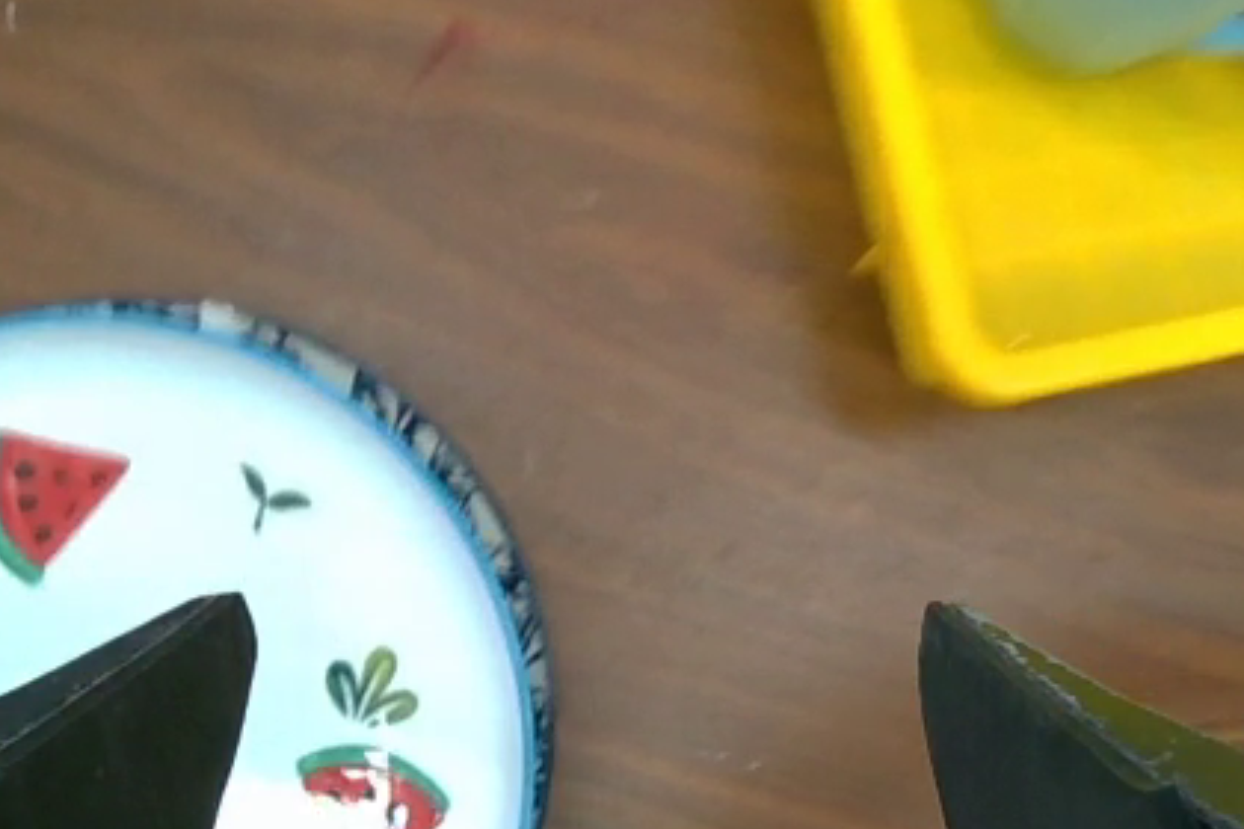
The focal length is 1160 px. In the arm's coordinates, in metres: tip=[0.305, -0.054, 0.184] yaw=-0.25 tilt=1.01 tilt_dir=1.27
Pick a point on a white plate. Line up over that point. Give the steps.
White plate: at (247, 463)
Where the gripper would land: (551, 636)
Gap right in the image ≈ -0.074 m
Gap up in the image ≈ 0.040 m
Image right, in the arm's axes = (cos(yaw), sin(yaw)) = (cos(-0.25), sin(-0.25)) = (0.969, -0.247)
Image up, in the arm's axes = (-sin(yaw), cos(yaw)) = (0.247, 0.969)
Move = gap right × image right + gap up × image up = -0.074 × (0.969, -0.247) + 0.040 × (0.247, 0.969) = (-0.062, 0.057) m
New position = tip + move = (0.305, -0.054) + (-0.062, 0.057) = (0.243, 0.003) m
Length of the move = √((-0.062)² + 0.057²) = 0.084 m
Already lined up (within 0.02 m)? 0.084 ≥ 0.02, so no
